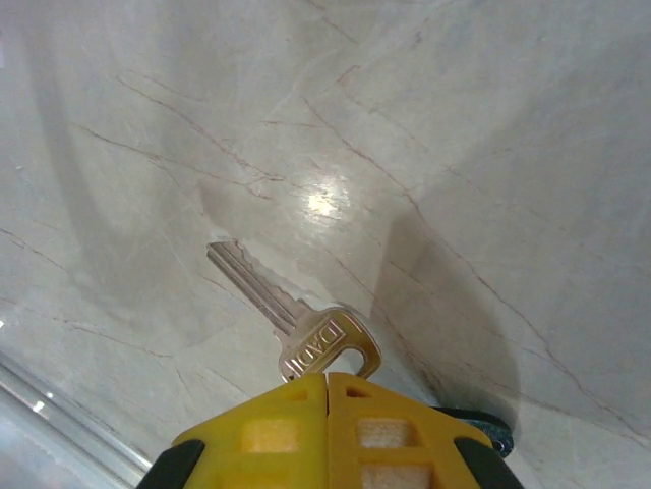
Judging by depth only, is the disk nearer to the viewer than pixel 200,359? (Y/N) I can't find the disk in this picture.
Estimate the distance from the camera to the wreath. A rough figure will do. I can't tell, because I don't see any wreath.
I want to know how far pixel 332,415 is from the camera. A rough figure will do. 71 mm
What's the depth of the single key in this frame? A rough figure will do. 108 mm
